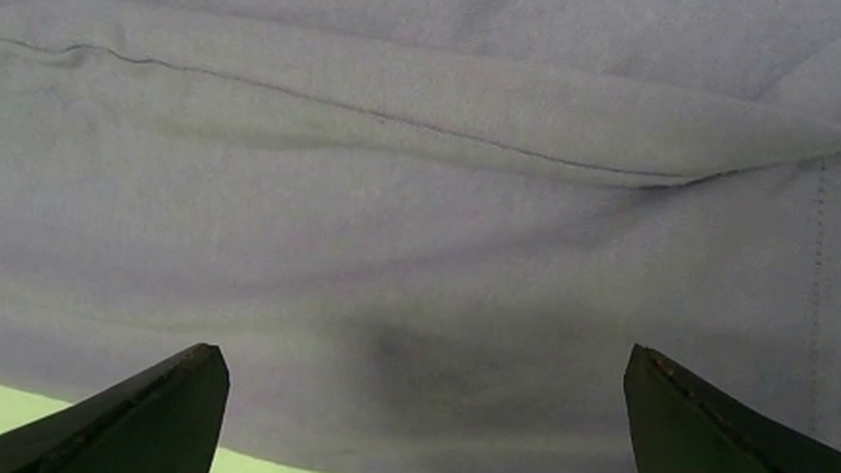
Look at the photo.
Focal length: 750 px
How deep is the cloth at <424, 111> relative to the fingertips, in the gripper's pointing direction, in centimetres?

about 6.5 cm

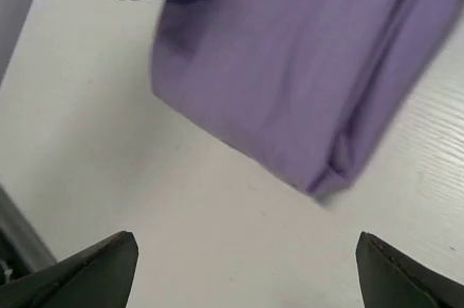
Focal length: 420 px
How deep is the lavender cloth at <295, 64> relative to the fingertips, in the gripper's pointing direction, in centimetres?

about 18.1 cm

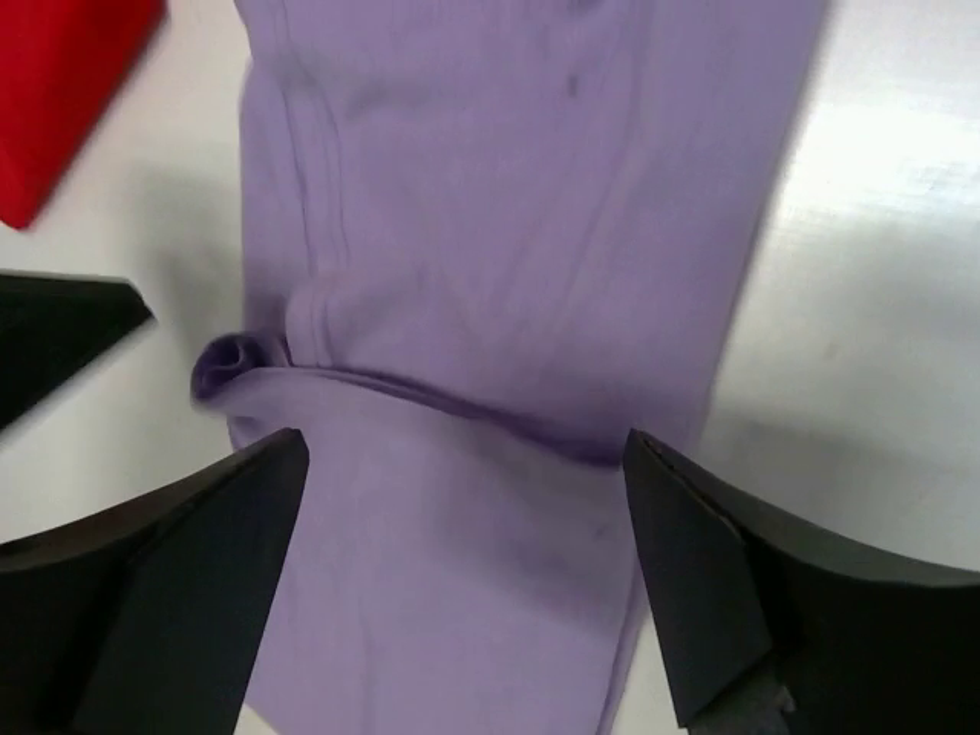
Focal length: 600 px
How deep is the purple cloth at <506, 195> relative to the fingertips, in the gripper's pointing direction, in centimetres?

about 11.0 cm

